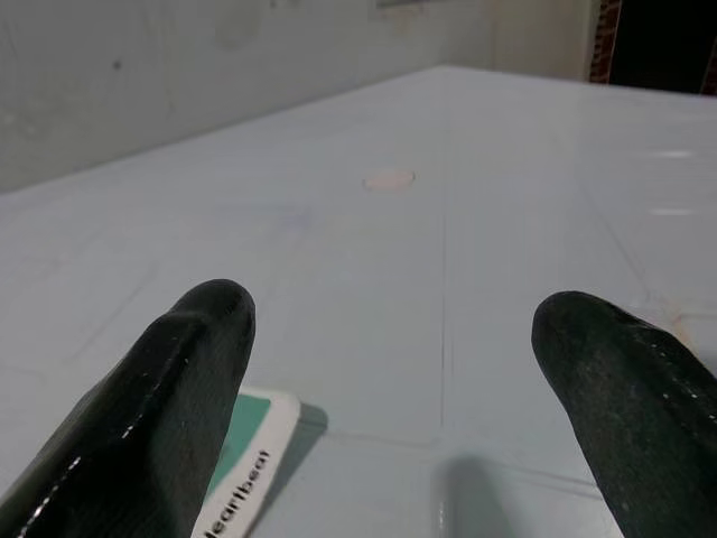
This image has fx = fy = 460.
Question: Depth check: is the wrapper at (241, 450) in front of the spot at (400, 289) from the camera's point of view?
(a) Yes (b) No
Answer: (a)

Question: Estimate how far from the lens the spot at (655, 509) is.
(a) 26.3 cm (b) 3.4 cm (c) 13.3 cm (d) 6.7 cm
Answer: (d)

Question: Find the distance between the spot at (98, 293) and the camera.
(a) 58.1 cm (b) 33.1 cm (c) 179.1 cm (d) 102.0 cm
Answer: (b)

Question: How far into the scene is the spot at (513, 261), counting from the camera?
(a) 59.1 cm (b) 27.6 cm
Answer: (b)

